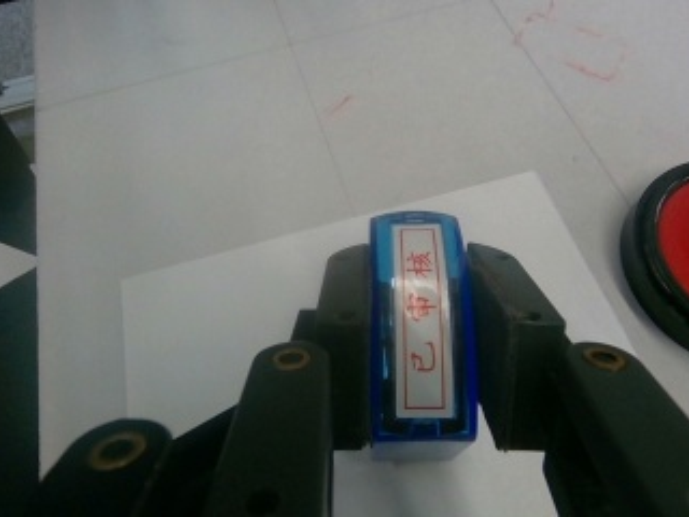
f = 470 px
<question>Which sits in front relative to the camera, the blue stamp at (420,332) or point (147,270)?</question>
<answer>the blue stamp at (420,332)</answer>
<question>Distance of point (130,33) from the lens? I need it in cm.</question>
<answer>21.1 cm</answer>
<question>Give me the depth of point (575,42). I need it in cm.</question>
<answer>19.0 cm</answer>
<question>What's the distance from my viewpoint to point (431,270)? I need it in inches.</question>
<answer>3.4 in</answer>
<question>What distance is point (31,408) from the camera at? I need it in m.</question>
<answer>0.152 m</answer>
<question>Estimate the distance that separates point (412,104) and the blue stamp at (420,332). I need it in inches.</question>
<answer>5.0 in</answer>
